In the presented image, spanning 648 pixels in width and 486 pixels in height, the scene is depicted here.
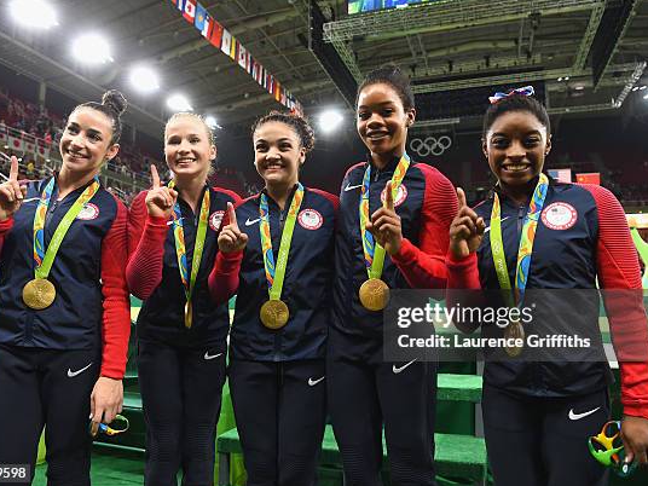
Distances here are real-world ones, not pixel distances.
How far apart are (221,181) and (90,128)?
19.5 metres

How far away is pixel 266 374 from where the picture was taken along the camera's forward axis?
5.86 ft

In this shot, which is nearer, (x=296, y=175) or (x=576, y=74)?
(x=296, y=175)

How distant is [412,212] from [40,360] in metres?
1.38

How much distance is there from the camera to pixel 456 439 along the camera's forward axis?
109 inches

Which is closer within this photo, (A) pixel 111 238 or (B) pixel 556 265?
(B) pixel 556 265

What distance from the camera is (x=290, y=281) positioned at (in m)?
1.86

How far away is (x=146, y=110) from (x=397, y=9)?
1378 centimetres

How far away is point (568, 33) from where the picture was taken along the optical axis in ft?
44.7

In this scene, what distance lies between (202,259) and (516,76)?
1264cm

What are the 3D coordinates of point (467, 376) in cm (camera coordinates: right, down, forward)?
(85, 79, 303)

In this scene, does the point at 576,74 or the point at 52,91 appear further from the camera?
the point at 52,91

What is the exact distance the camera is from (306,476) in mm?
1738

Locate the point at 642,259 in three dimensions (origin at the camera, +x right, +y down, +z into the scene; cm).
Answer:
(242, 12, 390)

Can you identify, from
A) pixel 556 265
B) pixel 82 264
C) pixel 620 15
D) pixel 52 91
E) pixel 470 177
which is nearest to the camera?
pixel 556 265

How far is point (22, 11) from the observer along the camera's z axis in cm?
1111

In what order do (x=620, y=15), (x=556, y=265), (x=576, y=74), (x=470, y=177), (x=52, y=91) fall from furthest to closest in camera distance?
1. (x=470, y=177)
2. (x=52, y=91)
3. (x=576, y=74)
4. (x=620, y=15)
5. (x=556, y=265)

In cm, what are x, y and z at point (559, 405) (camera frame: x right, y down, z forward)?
(68, 47, 147)

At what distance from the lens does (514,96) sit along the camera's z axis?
1.74 meters

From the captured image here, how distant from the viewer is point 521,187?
1710mm

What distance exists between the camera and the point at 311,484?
178 centimetres

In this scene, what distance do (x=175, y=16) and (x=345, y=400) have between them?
1316cm

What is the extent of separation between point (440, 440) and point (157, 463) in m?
1.54
